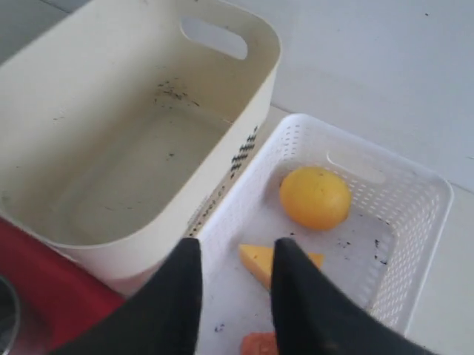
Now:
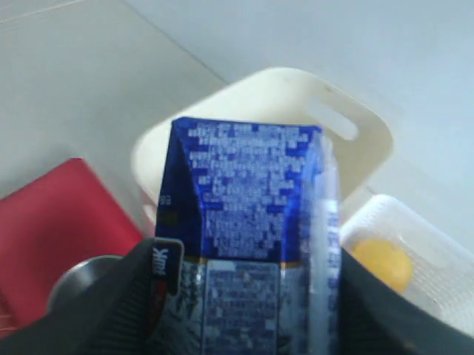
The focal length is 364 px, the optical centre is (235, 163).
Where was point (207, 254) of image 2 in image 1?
moved
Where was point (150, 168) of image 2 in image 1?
out of view
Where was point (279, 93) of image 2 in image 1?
[146, 21]
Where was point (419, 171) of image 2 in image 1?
[338, 75]
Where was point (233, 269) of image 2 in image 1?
moved
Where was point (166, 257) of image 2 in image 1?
moved
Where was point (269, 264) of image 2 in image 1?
moved
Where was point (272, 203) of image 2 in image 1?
out of view
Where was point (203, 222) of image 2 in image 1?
moved
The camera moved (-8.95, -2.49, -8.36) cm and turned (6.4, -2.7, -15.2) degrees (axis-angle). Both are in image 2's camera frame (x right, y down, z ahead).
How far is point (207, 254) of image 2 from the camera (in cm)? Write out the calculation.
Same point in image 1: it moved, so can't triangulate
Depth ≈ 9.0 cm
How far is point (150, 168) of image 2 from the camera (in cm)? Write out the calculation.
Same point in image 1: out of view, so can't triangulate
Depth ≈ 35.5 cm
